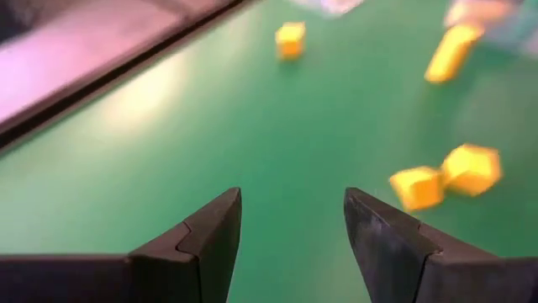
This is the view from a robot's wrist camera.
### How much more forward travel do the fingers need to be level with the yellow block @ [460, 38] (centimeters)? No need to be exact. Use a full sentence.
The along-axis distance from the fingertips to the yellow block @ [460, 38] works out to 24 cm.

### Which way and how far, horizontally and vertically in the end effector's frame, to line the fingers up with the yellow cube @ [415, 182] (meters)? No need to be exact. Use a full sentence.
The alignment correction needed for the yellow cube @ [415, 182] in gripper coordinates is 0.12 m to the right and 0.05 m down.

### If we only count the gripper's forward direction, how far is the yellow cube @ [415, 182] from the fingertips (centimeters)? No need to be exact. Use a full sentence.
The forward distance from the fingertips along the gripper's pointing direction to the yellow cube @ [415, 182] is 13 cm.

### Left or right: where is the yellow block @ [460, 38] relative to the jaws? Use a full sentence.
To line up with the yellow block @ [460, 38], the gripper must shift right.

